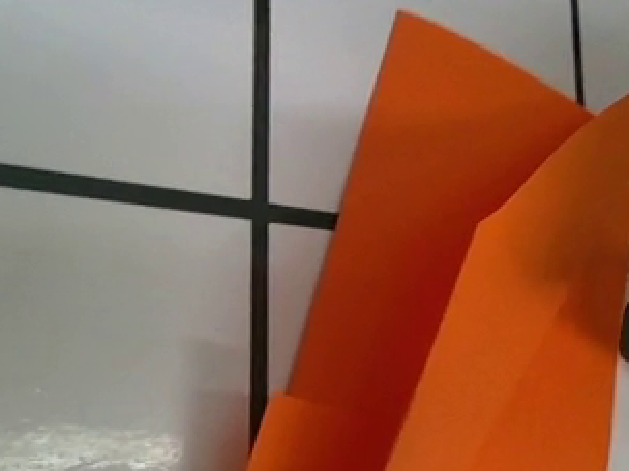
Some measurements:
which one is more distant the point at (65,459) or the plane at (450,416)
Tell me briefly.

The plane at (450,416) is further away.

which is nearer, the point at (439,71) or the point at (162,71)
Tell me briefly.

The point at (162,71) is nearer the lens.

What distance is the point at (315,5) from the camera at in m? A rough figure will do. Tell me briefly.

The camera is 0.18 m from the point at (315,5).

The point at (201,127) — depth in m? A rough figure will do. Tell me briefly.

Depth: 0.16 m.

